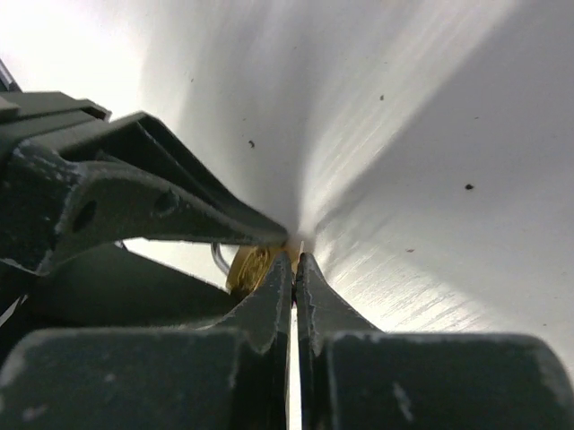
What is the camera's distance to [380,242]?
6.07 inches

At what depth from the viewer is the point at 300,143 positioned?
0.166 m

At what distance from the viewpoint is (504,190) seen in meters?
0.121

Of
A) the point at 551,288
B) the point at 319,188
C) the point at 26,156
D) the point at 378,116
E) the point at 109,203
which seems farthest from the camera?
the point at 319,188

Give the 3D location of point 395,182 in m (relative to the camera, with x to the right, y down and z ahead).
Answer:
(0.041, -0.012, 0.144)

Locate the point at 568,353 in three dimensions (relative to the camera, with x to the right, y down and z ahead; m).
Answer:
(0.092, 0.045, 0.122)

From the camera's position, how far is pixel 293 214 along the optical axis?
0.179 m

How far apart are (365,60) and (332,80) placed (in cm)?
1.5

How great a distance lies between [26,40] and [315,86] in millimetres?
261

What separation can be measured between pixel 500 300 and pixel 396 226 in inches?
1.73

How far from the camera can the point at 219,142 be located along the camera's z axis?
7.72 inches

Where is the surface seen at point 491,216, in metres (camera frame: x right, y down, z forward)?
(0.068, 0.000, 0.126)

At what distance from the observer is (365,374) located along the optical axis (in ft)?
0.104

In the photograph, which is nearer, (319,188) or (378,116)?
(378,116)

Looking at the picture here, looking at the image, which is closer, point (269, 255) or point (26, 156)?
point (26, 156)

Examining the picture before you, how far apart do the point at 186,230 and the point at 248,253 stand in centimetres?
5.8

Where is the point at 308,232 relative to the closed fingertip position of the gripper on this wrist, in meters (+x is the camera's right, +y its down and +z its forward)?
(0.006, -0.009, 0.026)

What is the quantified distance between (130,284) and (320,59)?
11.6 centimetres

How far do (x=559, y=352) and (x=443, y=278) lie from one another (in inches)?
1.67

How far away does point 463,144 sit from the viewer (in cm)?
12.6

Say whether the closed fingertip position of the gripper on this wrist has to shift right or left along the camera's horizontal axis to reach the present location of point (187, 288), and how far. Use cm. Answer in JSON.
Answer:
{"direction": "left", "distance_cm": 4.7}

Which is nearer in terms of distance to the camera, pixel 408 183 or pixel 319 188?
pixel 408 183

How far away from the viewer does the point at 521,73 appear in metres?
0.111

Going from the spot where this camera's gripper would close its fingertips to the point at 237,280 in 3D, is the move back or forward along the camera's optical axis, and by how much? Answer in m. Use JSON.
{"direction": "forward", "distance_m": 0.033}

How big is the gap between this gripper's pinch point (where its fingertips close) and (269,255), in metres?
0.037

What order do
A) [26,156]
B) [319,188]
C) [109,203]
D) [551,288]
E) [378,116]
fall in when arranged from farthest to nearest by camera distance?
[319,188]
[378,116]
[551,288]
[109,203]
[26,156]

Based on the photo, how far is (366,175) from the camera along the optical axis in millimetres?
150
